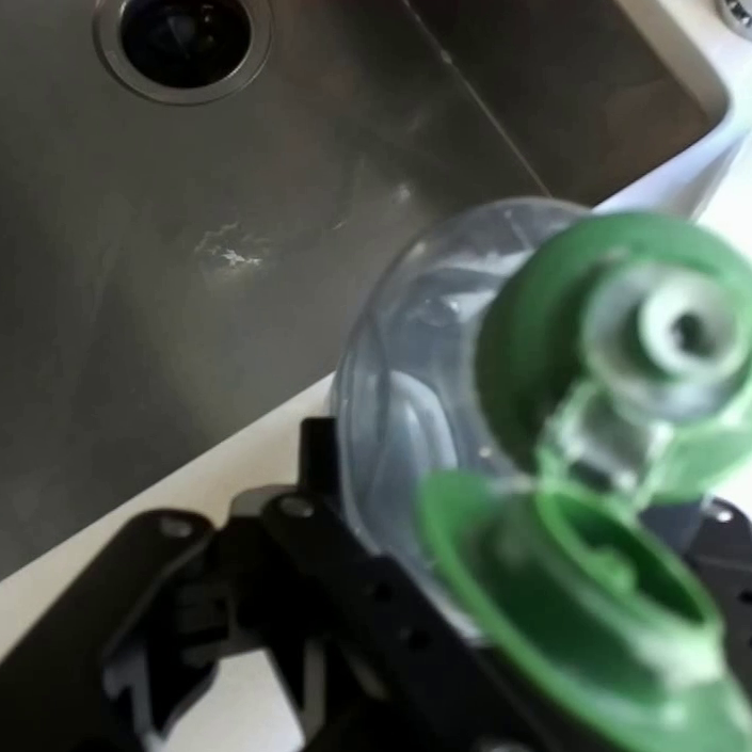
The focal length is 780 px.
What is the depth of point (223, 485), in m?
0.289
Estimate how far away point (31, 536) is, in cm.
44.8
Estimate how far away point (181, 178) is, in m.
0.503
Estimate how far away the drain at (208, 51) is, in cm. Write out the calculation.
True size ~ 11.1 cm
Edge pixels: (100, 51), (267, 51)
Size in pixels = 267 - 100 = 167 px
Distance from the camera = focal length * true size / size in pixels = 780 * 11.1 / 167 = 51.8 cm
